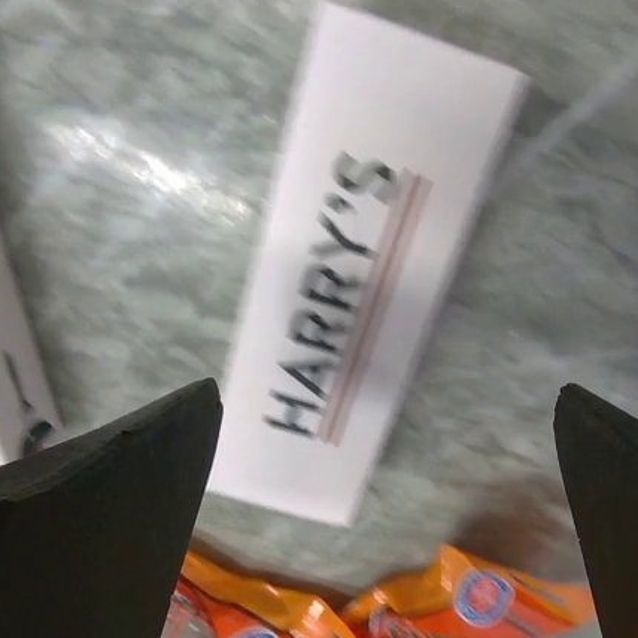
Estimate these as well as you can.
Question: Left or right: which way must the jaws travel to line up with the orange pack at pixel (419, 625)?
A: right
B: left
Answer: A: right

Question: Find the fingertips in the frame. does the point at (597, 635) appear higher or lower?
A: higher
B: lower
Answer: B: lower

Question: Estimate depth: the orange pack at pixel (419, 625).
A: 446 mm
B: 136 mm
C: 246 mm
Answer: C: 246 mm

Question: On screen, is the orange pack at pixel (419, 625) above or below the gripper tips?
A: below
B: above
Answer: A: below

